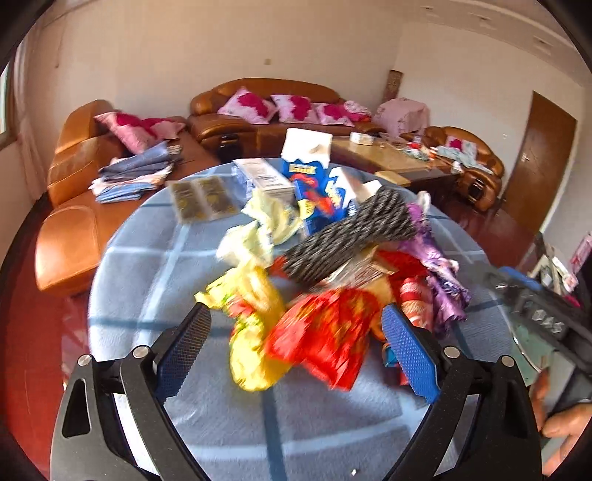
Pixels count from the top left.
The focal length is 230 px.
Can you tell how far point <369, 351> is from the camera?
Options: 9.0 cm | 4.7 cm | 17.4 cm
-> 17.4 cm
What's the depth to point <359, 131>?
Options: 355.0 cm | 232.9 cm
-> 232.9 cm
Camera-to-point <448, 182> range?
Options: 239.3 cm | 147.9 cm
-> 147.9 cm
